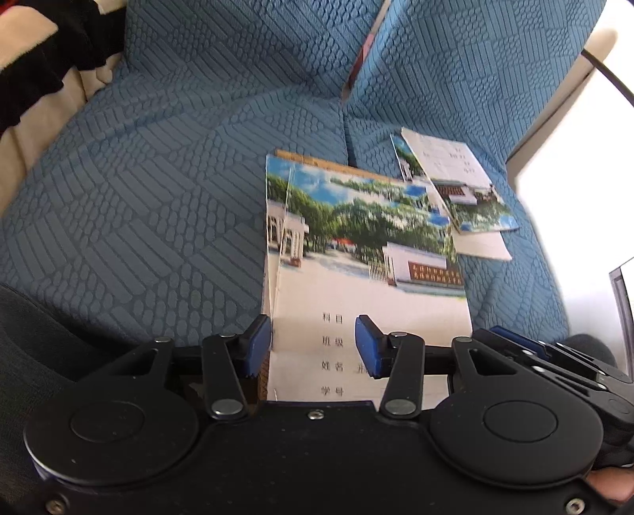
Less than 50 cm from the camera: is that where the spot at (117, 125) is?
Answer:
Yes.
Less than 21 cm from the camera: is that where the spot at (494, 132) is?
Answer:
No.
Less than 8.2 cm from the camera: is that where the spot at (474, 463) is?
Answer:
Yes.
